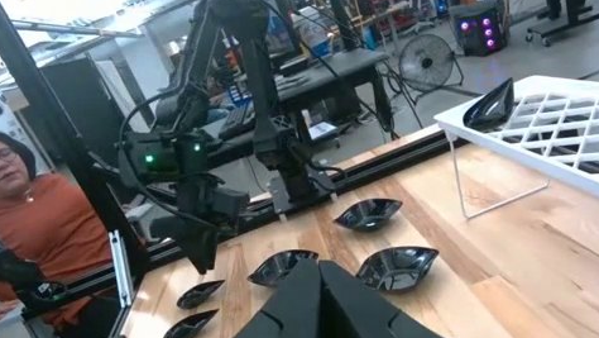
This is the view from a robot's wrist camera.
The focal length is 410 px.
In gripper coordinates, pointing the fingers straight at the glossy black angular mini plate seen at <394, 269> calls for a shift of 0.135 m to the right and 0.200 m down.
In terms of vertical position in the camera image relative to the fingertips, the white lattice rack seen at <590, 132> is further up.
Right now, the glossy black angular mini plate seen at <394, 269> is 0.434 m from the gripper tips.
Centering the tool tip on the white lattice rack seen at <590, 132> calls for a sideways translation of 0.269 m to the right.
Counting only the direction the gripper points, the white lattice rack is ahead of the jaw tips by 0.269 m.
